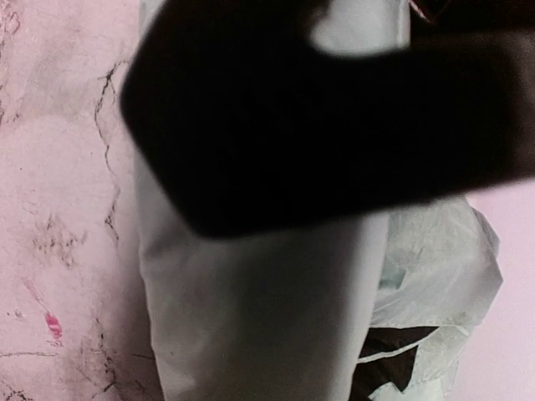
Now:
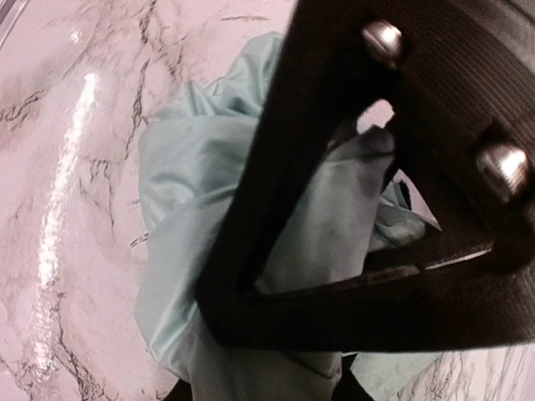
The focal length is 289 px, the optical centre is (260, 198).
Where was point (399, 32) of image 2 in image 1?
moved
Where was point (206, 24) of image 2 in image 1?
out of view
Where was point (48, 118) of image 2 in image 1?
out of view
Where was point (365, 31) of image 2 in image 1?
moved
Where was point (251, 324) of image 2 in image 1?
moved
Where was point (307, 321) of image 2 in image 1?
moved
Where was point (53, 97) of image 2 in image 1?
out of view
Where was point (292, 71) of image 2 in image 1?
moved
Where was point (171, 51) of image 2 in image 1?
out of view
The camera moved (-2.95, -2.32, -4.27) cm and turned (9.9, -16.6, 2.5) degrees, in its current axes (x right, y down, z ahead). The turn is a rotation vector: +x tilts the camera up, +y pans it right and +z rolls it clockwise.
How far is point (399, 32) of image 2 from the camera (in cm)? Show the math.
Same point in image 1: it moved, so can't triangulate
Estimated depth ≈ 3.2 cm
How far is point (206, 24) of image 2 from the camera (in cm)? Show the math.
Same point in image 1: out of view, so can't triangulate
Estimated depth ≈ 12.8 cm
